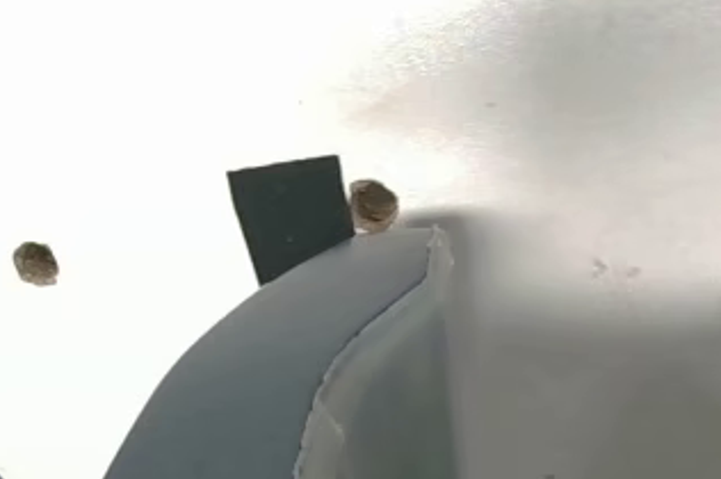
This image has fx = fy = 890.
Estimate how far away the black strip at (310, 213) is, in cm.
15.8
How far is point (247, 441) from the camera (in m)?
0.086
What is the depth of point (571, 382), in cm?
16.4
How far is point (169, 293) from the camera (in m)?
0.163
